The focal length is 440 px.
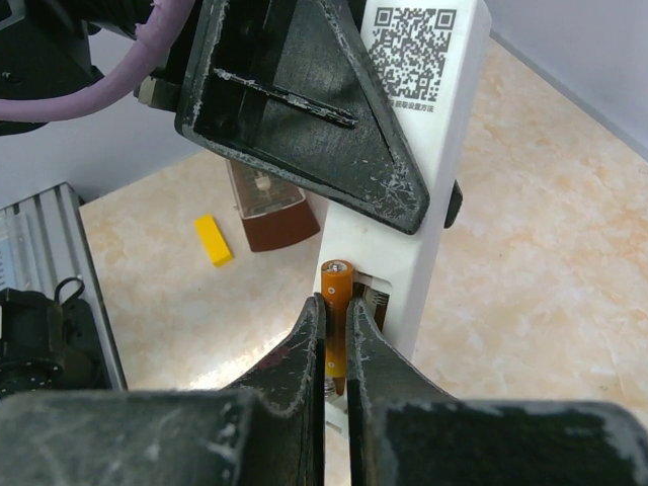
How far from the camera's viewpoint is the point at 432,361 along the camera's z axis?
0.463 metres

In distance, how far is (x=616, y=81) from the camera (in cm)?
57.7

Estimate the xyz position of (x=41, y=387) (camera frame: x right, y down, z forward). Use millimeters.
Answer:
(-253, 129, 404)

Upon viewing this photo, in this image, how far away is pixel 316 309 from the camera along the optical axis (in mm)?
129

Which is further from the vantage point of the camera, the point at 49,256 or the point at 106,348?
the point at 49,256

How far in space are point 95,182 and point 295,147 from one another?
2.140 ft

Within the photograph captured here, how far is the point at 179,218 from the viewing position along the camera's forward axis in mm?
609

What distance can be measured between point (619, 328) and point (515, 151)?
26.7cm

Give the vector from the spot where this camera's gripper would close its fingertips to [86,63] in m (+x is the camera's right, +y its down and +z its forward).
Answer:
(-0.113, -0.103, 0.057)

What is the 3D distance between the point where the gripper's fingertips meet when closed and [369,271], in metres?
0.019

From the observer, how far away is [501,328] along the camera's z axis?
0.470m

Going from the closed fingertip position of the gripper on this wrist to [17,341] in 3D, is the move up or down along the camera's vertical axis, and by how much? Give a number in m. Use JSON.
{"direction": "down", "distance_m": 0.062}

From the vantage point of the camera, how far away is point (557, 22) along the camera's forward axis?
623 mm

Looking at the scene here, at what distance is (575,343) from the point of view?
1.476 ft

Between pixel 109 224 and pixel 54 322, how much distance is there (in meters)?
0.228

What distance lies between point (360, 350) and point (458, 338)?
408 millimetres

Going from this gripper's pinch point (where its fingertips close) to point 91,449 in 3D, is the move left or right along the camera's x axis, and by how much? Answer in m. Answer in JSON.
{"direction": "left", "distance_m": 0.022}

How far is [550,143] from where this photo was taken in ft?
1.940

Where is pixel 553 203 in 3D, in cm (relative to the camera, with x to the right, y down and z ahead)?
(29.4, -5.1, 54.2)

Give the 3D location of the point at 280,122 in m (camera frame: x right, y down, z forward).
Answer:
(-0.014, -0.039, 0.143)

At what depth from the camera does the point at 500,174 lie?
1.889 ft

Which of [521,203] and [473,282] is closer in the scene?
[473,282]

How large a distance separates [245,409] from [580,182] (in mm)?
627

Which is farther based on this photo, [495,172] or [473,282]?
[495,172]

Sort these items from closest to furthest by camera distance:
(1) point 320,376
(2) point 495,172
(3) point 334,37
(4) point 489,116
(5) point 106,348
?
(1) point 320,376 < (3) point 334,37 < (5) point 106,348 < (2) point 495,172 < (4) point 489,116

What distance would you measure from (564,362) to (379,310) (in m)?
0.396

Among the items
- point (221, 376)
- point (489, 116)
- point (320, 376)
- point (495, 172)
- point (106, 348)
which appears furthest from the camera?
point (489, 116)
